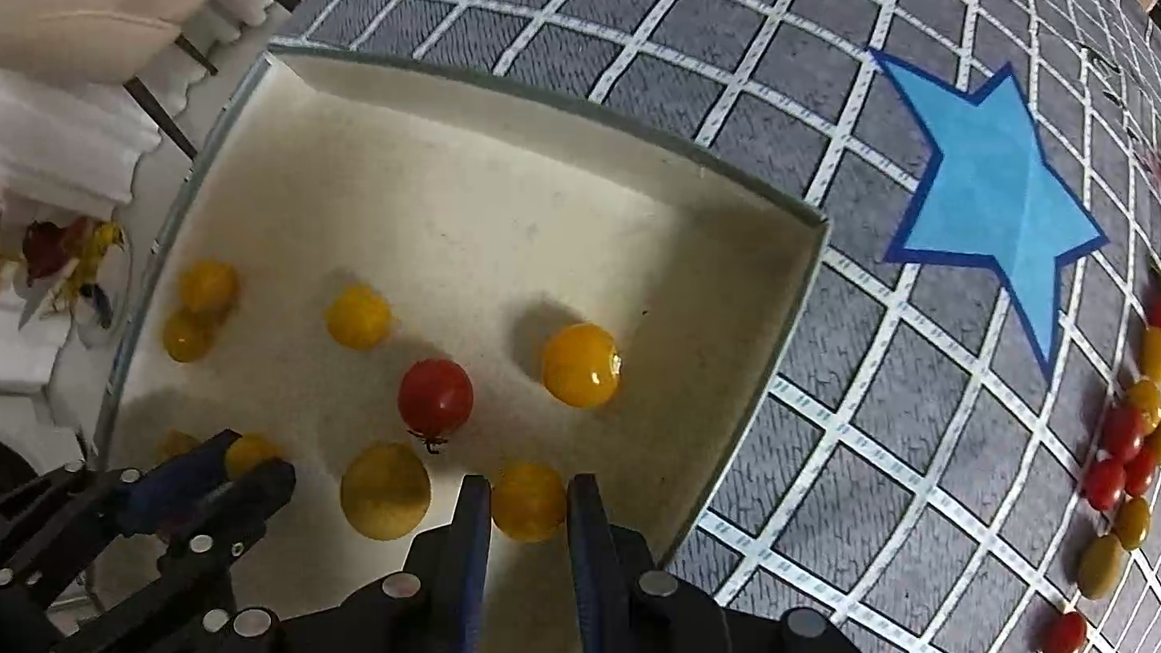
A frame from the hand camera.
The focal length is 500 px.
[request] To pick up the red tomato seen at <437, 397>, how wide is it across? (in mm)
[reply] 21 millimetres
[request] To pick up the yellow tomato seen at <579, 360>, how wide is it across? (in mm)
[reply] 20 millimetres
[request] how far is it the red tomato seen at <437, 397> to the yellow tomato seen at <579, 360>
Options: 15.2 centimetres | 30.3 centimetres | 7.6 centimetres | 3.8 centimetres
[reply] 3.8 centimetres
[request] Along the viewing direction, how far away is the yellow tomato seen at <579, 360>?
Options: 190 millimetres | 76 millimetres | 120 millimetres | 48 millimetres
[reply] 120 millimetres
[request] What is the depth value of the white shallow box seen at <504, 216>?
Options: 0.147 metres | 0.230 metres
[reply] 0.147 metres
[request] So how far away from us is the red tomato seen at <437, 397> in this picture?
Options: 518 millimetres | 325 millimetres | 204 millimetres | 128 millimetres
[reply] 128 millimetres
